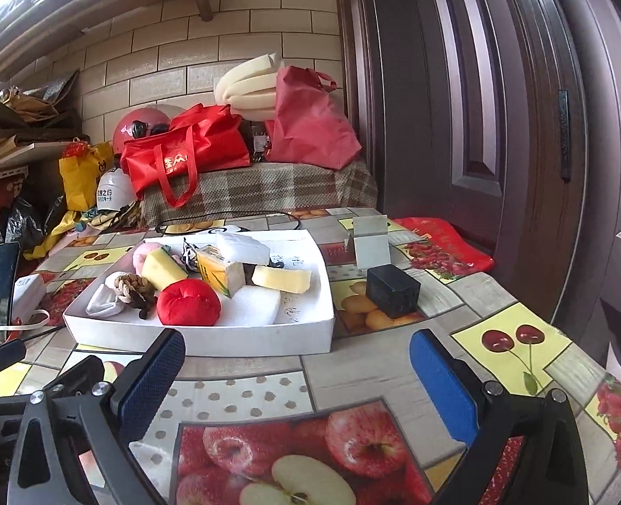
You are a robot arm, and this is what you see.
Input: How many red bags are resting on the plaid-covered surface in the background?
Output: There are two red bags on the plaid-covered surface.
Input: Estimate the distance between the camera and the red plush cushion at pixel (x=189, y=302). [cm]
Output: 23
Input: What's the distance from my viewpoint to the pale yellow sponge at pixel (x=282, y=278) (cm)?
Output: 29
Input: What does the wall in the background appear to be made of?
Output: Brick or brick-style tile.
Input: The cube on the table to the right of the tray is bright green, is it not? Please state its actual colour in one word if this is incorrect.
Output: Black
